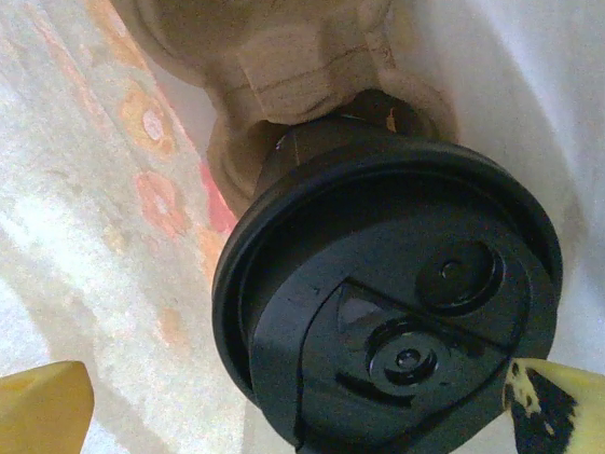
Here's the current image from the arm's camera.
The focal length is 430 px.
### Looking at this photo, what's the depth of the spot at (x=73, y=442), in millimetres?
88

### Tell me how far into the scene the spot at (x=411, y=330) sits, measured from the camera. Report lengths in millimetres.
94

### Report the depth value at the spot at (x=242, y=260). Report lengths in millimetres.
97

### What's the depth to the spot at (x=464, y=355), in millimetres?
100

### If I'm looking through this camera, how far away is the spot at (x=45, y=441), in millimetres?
77

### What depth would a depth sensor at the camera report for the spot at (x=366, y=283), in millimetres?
90

